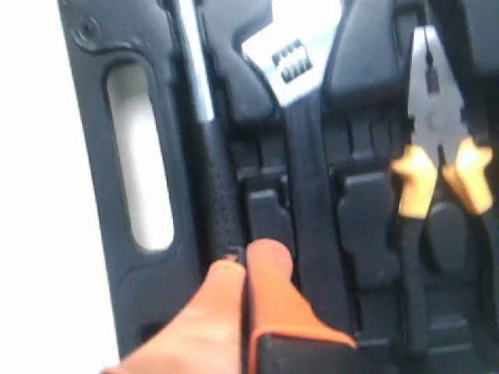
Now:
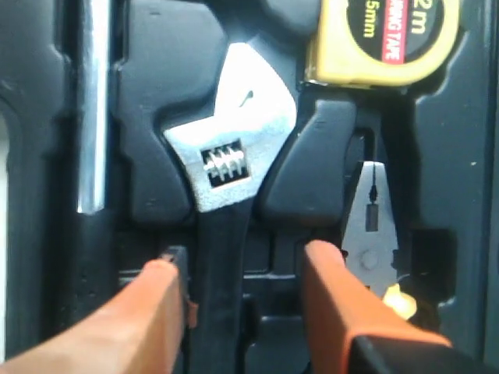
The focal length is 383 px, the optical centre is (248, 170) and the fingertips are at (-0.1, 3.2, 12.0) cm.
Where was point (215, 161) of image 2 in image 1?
[284, 61]
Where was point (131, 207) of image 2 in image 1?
[232, 112]
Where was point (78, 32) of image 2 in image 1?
out of view
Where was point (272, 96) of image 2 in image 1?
out of view
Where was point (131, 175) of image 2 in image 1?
[227, 89]
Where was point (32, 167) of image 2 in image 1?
[164, 94]
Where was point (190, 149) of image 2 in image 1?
[263, 56]
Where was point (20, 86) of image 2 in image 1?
[145, 40]
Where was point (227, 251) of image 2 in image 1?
[308, 133]
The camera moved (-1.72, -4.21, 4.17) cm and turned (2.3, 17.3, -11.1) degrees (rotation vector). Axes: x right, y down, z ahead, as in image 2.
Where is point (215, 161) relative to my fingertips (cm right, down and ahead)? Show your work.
In image 1: (284, 61)
Lens distortion: small
With the camera's turn undone = (284, 61) rotated by (-2.3, -17.3, 11.1) degrees = (187, 74)
Parallax in y = 74 - 161 = -87 px
Pixels from centre = 74 - 170 = -96 px
Depth = (focal length * move down - pixels from centre * move ahead) / parallax = (383 * (-4.21) - (-96) * 4.17) / (-87) = (-1612.43 - (-400.32)) / (-87) = -1212.11 / (-87) = 13.9 cm
Right of the camera = (x - centre x) * depth / focal length = (215 - 248) * 13.9 / 383 = -1.2 cm
Down from the camera = (y - centre y) * depth / focal length = (161 - 170) * 13.9 / 383 = -0.3 cm
Offset = (right, down, depth) - fingertips = (-1.2, -0.3, 13.9) - (-0.1, 3.2, 12.0) = (-1.1, -3.5, 1.9) cm
Between the fingers? no
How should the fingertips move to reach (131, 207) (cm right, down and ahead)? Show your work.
In image 1: (232, 112)
Lens distortion: small
With the camera's turn undone = (232, 112) rotated by (-2.3, -17.3, 11.1) degrees = (123, 111)
Parallax in y = 111 - 207 = -96 px
Pixels from centre = 111 - 170 = -59 px
Depth = (focal length * move down - pixels from centre * move ahead) / parallax = (383 * (-4.21) - (-59) * 4.17) / (-96) = (-1612.43 - (-246.03)) / (-96) = -1366.4 / (-96) = 14.2 cm
Right of the camera = (x - centre x) * depth / focal length = (131 - 248) * 14.2 / 383 = -4.3 cm
Down from the camera = (y - centre y) * depth / focal length = (207 - 170) * 14.2 / 383 = 1.4 cm
Offset = (right, down, depth) - fingertips = (-4.3, 1.4, 14.2) - (-0.1, 3.2, 12.0) = (-4.2, -1.8, 2.2) cm
Between the fingers? no
